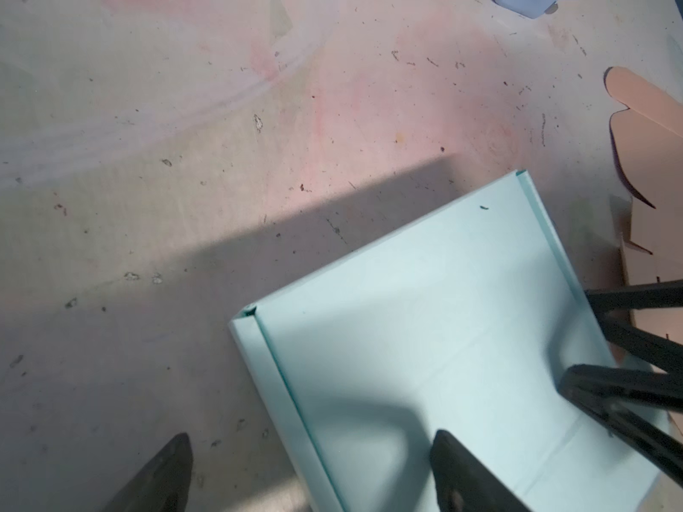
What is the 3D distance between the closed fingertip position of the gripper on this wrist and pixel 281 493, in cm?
4.2

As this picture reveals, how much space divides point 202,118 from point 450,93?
0.546 feet

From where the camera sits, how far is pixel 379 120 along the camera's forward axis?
181 mm

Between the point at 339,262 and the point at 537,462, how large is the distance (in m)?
0.109

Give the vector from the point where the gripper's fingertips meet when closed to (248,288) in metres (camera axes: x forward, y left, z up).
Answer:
(0.035, 0.030, 0.044)

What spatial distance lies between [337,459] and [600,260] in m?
0.266

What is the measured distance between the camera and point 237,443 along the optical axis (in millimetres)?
107

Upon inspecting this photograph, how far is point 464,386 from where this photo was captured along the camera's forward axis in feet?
0.363

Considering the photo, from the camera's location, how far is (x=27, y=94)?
0.340 feet

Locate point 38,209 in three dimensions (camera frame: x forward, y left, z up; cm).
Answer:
(9.6, 11.3, 1.7)

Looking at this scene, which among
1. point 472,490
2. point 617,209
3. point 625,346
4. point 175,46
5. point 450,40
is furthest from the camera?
point 617,209

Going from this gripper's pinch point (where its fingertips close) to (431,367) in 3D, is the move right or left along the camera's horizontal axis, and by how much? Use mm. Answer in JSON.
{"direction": "right", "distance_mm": 44}

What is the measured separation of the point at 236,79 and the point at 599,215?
0.290 meters

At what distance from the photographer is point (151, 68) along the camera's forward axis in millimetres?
128

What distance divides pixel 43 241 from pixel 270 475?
122mm

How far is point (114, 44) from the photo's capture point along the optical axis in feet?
0.404

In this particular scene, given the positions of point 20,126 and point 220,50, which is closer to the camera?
point 20,126

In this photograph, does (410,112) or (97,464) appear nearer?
(97,464)

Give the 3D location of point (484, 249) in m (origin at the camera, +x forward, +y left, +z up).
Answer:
(0.133, -0.060, 0.002)

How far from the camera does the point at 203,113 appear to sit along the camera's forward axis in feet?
0.438

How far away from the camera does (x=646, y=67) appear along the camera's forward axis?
14.42 inches

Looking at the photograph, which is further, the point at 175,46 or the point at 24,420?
the point at 175,46

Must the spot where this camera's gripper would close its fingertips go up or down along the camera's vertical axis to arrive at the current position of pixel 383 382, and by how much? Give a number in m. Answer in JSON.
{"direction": "up", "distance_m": 0.018}

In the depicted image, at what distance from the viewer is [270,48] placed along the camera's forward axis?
159mm

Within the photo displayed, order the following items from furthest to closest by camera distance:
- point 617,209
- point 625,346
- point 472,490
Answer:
point 617,209
point 625,346
point 472,490

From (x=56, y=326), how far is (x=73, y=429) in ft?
0.113

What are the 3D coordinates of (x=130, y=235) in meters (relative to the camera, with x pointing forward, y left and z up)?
(0.108, 0.086, 0.008)
